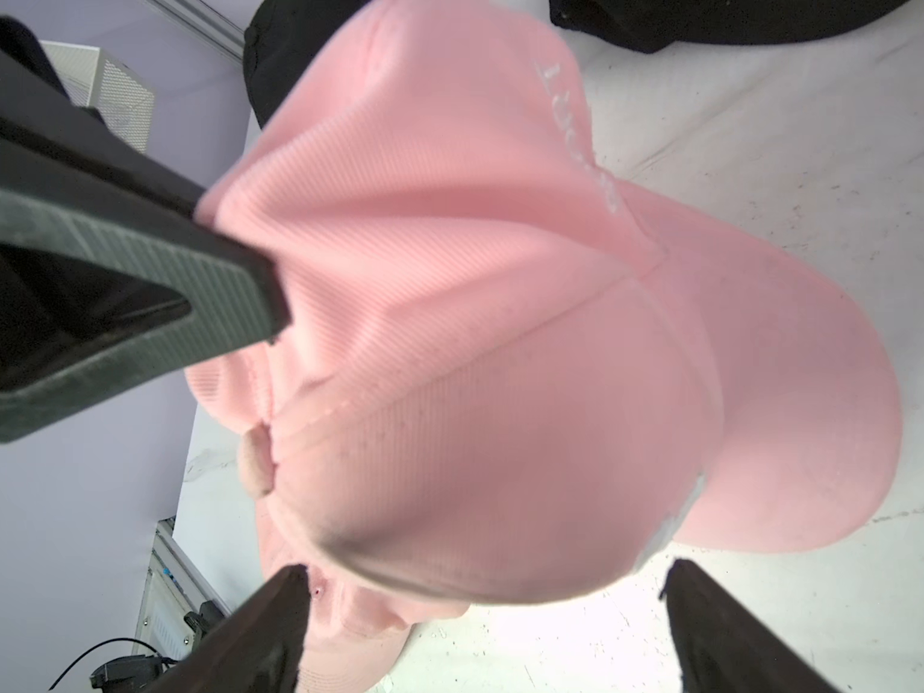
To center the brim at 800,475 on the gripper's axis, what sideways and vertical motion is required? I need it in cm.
Move 15.3 centimeters right and 4.8 centimeters down.
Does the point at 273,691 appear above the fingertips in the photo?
No.
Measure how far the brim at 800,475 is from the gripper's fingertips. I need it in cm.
18.3 centimeters, roughly.
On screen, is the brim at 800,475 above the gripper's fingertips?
Yes.
